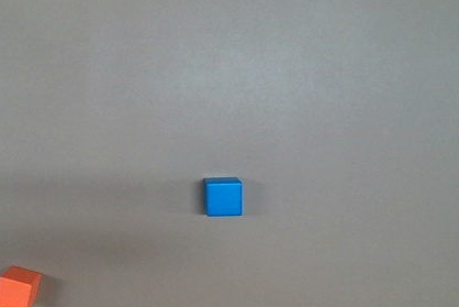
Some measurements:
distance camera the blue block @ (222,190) Looks like 0.595m.
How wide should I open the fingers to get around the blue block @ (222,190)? Best guess: 0.052m.
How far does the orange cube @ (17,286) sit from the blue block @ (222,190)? roughly 0.329m
